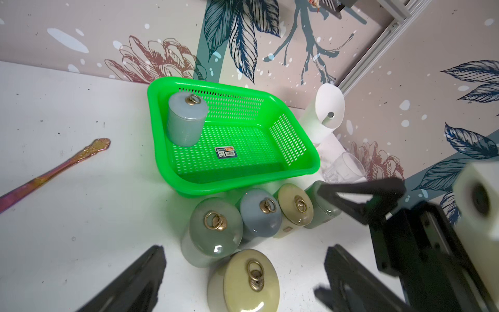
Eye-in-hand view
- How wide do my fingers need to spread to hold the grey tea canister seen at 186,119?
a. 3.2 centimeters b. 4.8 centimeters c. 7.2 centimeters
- c.
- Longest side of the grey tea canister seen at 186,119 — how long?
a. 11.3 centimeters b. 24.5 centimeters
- a.
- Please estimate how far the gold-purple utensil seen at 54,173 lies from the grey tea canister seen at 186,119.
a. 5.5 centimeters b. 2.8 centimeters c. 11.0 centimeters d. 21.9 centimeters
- d.
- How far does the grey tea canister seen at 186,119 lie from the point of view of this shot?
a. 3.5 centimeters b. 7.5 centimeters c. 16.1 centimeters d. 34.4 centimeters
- d.
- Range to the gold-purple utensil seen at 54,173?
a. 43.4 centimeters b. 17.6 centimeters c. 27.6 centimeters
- c.
